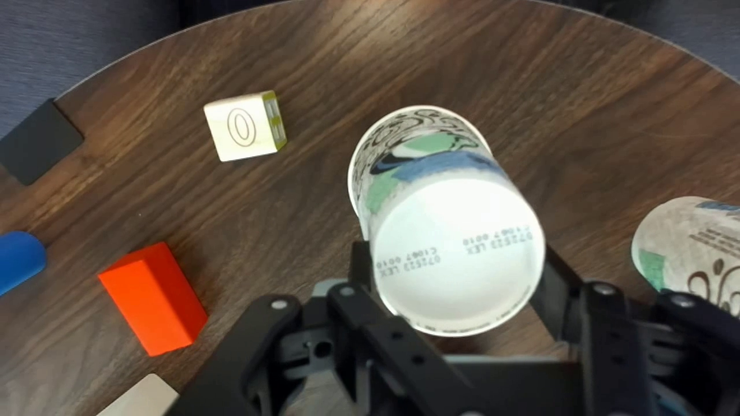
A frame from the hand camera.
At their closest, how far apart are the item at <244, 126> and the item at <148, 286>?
Around 0.074 m.
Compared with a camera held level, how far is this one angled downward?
Around 72°.
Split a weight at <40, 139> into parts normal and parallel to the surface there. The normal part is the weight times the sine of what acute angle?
Around 89°.
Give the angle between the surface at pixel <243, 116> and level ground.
Around 1°.
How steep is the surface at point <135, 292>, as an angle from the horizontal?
Around 2°.
